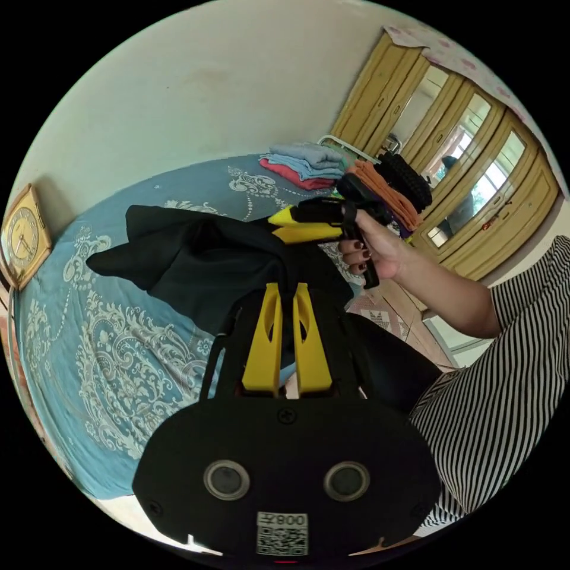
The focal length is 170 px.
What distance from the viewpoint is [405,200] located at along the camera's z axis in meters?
0.631

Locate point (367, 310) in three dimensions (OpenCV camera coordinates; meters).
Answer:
(0.661, 0.167, 1.277)

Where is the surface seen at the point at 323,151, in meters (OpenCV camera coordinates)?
(0.187, -0.715, 0.672)

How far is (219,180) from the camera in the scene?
669 mm

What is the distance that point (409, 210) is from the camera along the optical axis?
61.0cm

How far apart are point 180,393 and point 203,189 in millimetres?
768

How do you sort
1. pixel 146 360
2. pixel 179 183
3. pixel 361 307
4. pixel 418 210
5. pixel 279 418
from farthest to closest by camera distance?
pixel 361 307, pixel 418 210, pixel 179 183, pixel 146 360, pixel 279 418

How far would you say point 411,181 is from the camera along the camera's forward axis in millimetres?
703

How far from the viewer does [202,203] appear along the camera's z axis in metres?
0.566

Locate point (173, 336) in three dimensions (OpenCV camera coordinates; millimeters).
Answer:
(-276, 113, 341)

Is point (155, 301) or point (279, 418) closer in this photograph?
point (279, 418)

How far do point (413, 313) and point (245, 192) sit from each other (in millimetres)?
1917

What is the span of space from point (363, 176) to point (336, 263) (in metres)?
0.490

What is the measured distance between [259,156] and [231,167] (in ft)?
1.013

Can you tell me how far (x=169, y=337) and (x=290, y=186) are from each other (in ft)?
2.884

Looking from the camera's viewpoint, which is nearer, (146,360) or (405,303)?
(146,360)

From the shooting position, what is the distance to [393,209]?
0.619 meters

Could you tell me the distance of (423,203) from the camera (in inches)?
28.64

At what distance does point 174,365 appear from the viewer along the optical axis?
309 millimetres

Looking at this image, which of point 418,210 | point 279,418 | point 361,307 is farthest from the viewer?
point 361,307

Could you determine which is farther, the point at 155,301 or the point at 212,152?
the point at 212,152

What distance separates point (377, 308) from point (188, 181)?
159.9 centimetres

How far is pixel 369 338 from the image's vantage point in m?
0.419
